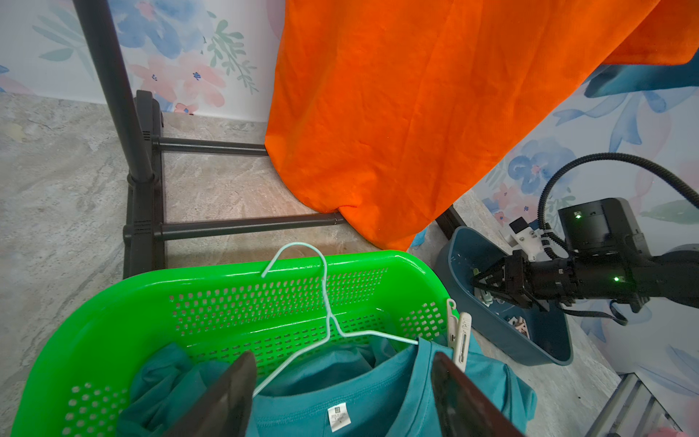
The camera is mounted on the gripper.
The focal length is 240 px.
Operator: What's the fingertip-to-target distance if the target is the green basket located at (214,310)?
Robot: 202mm.
Operator: how to center the jaws on the small white neck tag? left or right, up or down, how much
Robot: I'd say 5mm to the left and 170mm down.
